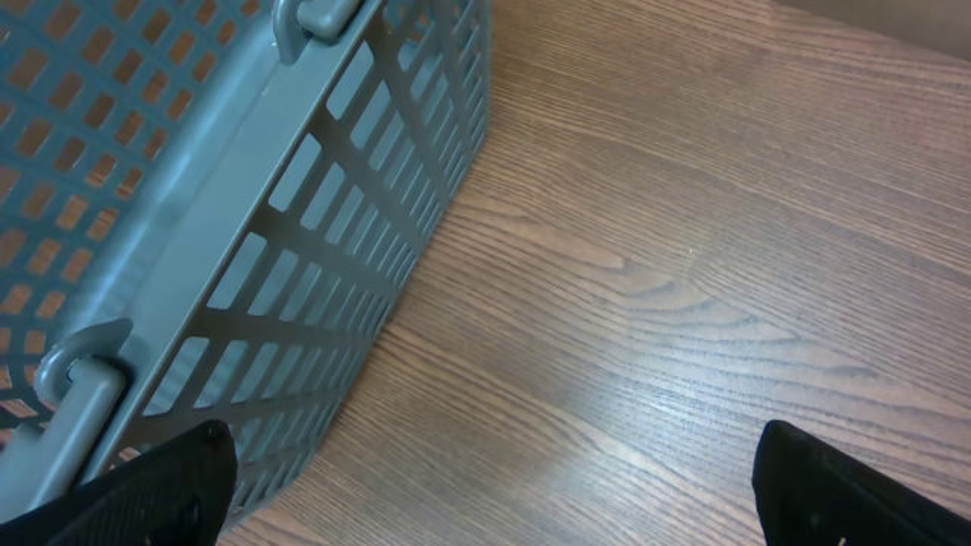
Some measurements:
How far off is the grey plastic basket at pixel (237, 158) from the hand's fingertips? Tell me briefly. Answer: 98 mm from the fingertips.
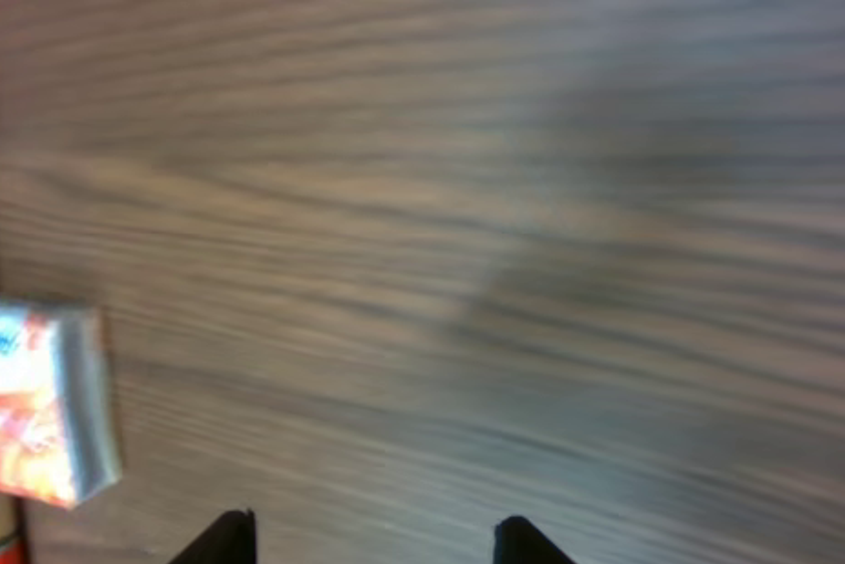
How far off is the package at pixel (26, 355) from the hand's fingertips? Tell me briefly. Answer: 172 mm from the fingertips.
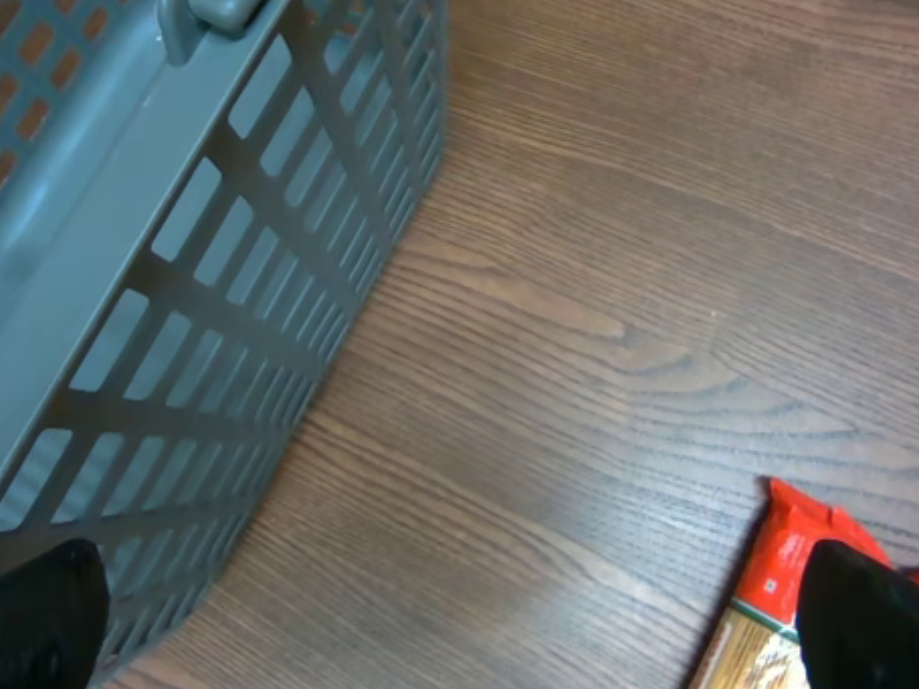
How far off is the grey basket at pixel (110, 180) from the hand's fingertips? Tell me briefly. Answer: 107 mm from the fingertips.
